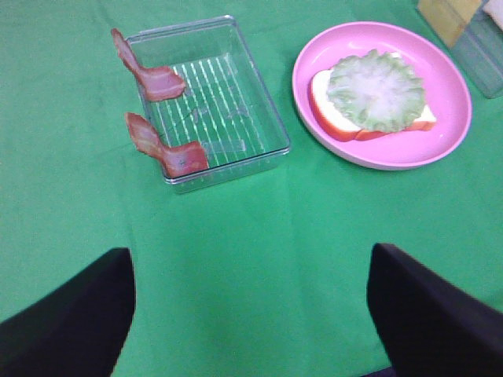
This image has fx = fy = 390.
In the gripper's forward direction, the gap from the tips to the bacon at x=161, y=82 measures 0.377 metres.
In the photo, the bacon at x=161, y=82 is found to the left of the gripper.
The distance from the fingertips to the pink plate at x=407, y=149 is 0.384 metres.
